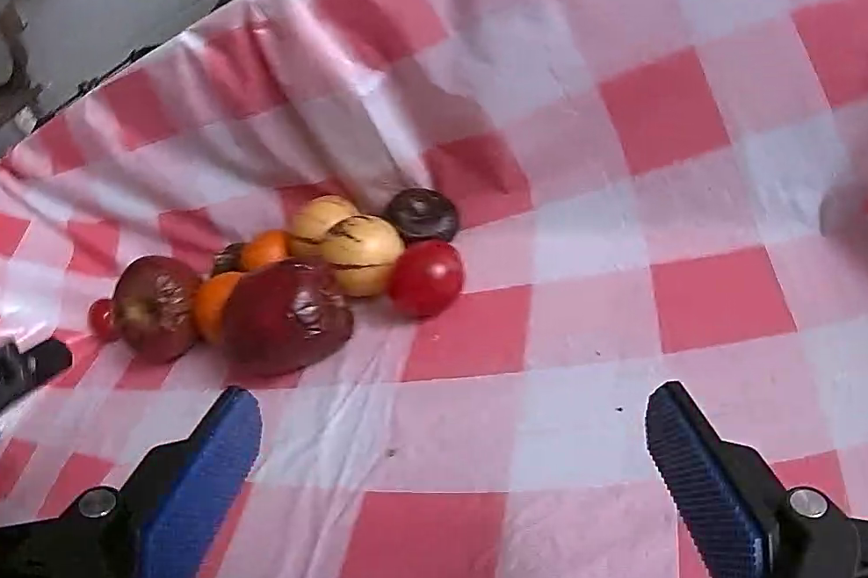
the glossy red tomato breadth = 41 mm
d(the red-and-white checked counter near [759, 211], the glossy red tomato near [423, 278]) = 164 mm
